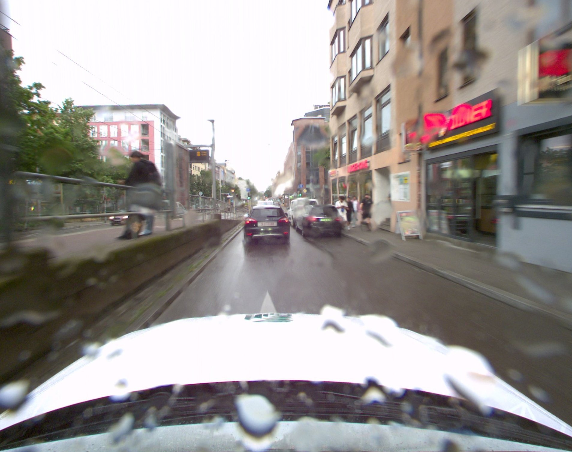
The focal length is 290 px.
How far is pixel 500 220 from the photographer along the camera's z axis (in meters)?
7.26

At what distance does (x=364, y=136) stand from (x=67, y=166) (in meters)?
21.3

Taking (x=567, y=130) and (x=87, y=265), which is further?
(x=567, y=130)

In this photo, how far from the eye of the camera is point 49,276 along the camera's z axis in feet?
8.54

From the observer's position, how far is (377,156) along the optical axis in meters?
14.6

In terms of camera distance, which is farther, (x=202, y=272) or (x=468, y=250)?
(x=468, y=250)

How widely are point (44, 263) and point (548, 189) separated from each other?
846 cm

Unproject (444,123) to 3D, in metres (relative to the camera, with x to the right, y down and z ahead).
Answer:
(4.68, -3.03, 8.84)

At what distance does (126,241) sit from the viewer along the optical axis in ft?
15.5

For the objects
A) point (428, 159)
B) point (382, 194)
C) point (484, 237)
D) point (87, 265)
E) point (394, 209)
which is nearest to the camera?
point (87, 265)

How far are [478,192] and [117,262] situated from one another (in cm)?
1037

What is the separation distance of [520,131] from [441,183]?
312cm

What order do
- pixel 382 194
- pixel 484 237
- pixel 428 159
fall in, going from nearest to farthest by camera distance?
pixel 484 237
pixel 428 159
pixel 382 194

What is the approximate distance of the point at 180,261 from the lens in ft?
23.2

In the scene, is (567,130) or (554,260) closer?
(567,130)

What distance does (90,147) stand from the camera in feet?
106

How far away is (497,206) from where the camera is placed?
7129 mm

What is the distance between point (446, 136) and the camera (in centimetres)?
895

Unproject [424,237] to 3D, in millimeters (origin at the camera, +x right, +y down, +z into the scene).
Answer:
(4784, 342, 10578)

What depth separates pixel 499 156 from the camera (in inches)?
276

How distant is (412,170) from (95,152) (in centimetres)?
3530

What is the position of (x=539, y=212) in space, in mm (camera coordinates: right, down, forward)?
(5026, -297, 6202)

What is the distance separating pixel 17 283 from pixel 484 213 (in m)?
11.3
